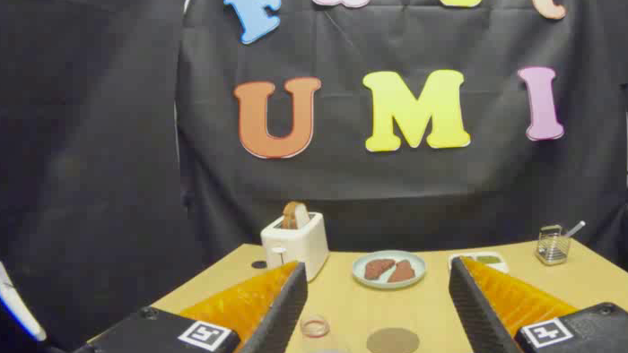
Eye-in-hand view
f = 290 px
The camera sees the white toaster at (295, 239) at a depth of 27.8 inches.
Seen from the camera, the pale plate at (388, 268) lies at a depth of 29.2 inches.
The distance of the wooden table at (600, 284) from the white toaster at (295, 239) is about 30.3 inches.
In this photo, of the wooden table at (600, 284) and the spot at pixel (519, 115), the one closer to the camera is the wooden table at (600, 284).
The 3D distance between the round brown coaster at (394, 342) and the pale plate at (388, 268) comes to 12.3 inches.
